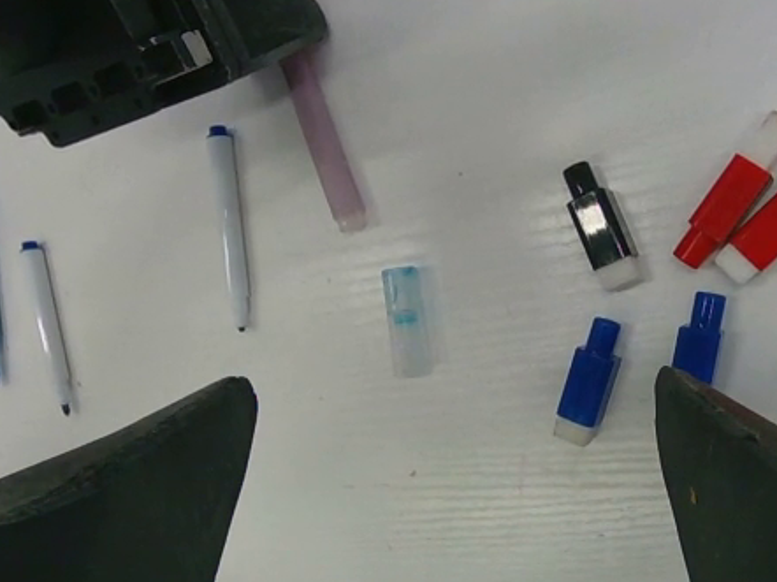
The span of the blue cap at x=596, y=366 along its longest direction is 1.3 in.
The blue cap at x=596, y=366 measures 0.5 in across.
